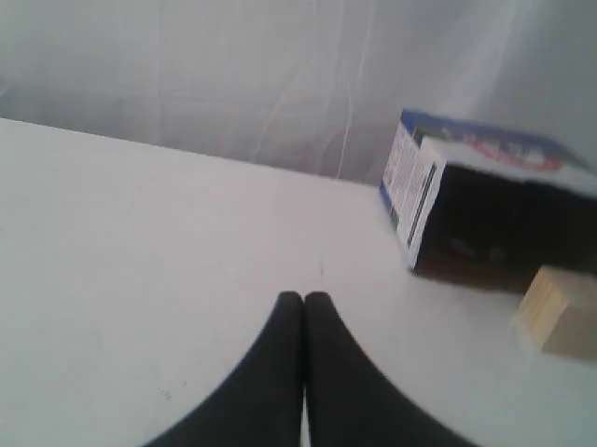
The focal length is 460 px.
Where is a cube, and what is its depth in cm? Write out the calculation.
Pixel: (560, 312)
Edges: (554, 353), (566, 271)
Span in the image = √((566 − 554)² + (353 − 271)²) = 83 px
Real span ≈ 8.2 cm
Distance from the camera = focal length × real span ÷ span in the image = 460 × 8.2 ÷ 83 = 45.4 cm
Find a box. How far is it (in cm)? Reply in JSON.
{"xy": [484, 200], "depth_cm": 48.9}
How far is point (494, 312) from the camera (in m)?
0.49
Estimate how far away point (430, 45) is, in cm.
67.5
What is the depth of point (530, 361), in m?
0.43
